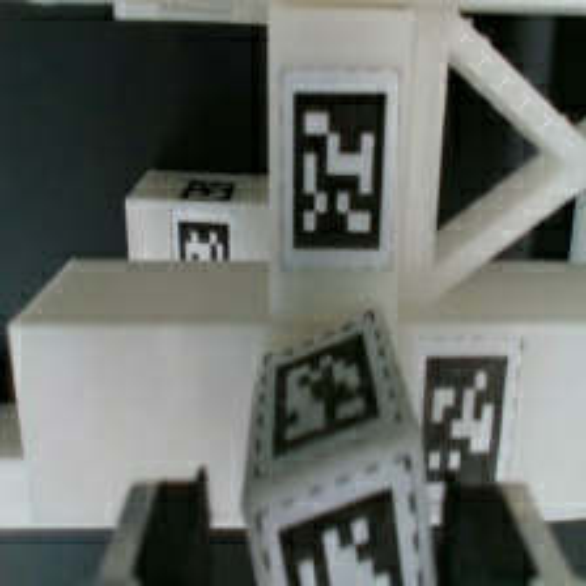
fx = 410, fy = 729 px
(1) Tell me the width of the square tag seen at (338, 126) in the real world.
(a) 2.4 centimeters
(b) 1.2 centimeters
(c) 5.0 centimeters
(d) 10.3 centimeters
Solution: (a)
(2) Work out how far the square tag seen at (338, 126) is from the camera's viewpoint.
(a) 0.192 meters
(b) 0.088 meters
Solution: (b)
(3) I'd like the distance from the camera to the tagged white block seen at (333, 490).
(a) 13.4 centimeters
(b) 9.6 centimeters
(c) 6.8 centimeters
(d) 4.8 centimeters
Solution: (c)
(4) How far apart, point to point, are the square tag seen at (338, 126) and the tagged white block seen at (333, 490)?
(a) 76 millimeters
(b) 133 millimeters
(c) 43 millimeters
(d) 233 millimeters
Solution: (c)
